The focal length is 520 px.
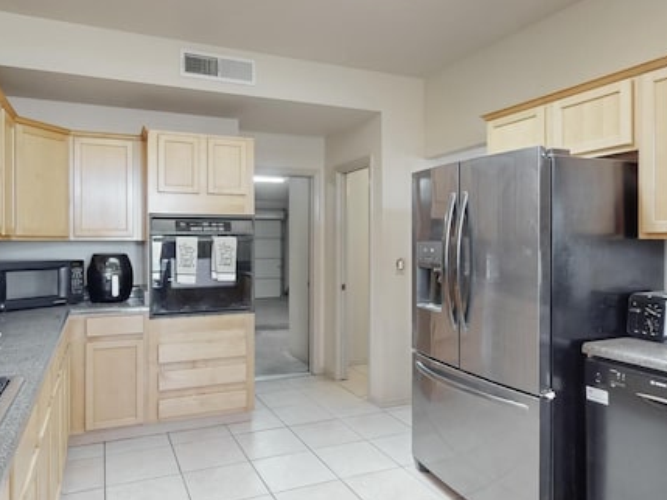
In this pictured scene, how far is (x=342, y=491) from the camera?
9.23 ft

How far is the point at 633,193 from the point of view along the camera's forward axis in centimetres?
239

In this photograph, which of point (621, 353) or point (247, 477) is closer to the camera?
point (621, 353)

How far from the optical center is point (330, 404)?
4.32 meters

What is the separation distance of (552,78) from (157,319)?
3.03 metres

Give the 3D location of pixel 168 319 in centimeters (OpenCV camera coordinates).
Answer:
(-116, 49, 369)

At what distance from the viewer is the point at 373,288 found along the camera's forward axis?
4.26 metres

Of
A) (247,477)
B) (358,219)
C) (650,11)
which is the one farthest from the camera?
(358,219)

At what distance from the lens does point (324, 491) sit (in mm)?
2816

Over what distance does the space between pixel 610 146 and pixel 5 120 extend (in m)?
3.27

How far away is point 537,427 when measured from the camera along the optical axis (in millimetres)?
2219

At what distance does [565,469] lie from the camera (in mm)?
2249

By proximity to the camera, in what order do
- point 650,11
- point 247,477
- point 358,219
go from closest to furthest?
point 650,11 < point 247,477 < point 358,219

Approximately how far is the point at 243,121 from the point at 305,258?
1576mm

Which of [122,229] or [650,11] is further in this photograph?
[122,229]

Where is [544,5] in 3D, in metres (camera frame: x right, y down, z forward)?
(1.23, -1.42, 2.97)

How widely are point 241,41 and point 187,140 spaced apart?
0.79 metres

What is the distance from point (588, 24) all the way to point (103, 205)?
3368 millimetres

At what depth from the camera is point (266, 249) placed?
8732 mm

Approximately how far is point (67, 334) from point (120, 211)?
106 centimetres

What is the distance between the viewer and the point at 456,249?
102 inches

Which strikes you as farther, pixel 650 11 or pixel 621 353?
pixel 650 11

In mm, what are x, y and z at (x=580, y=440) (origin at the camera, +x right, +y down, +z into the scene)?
(1093, 841, 2285)
